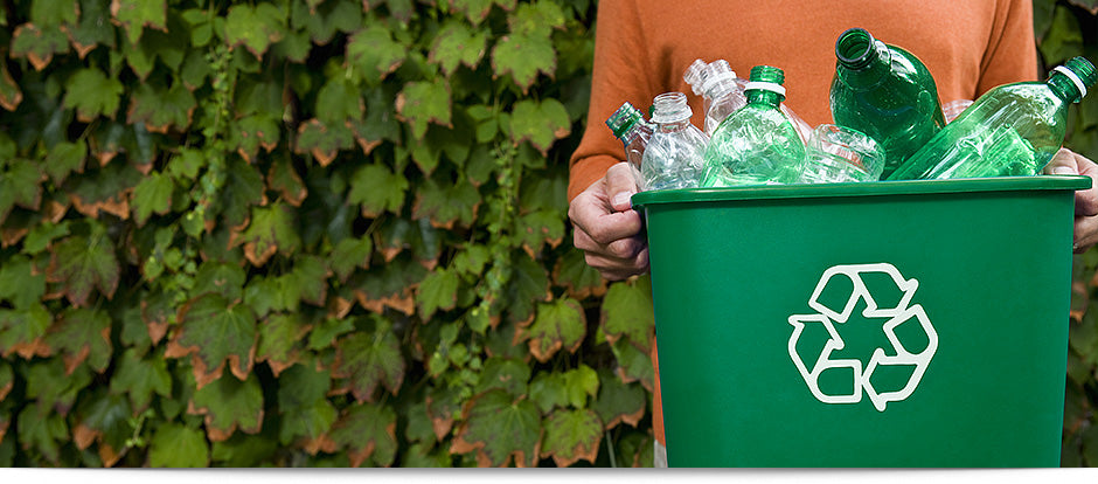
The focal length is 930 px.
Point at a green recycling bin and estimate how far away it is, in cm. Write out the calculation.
Pixel: (864, 320)
Opposite edges: (658, 327), (1064, 317)
Apparent span = sqrt((1064 - 658)^2 + (327 - 317)^2) = 406 px
True span ≈ 33.9 cm
Distance from the camera = focal length * true span / apparent span = 930 * 33.9 / 406 = 77.7 cm
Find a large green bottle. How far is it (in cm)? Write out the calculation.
Pixel: (884, 96)
Opposite edges: (841, 34), (919, 147)
Apparent span = sqrt((919 - 841)^2 + (147 - 34)^2) = 137 px
True span ≈ 12.5 cm
Distance from the camera = focal length * true span / apparent span = 930 * 12.5 / 137 = 84.9 cm
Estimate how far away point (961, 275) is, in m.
0.760
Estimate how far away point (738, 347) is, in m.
0.790
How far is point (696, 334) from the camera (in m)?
0.808
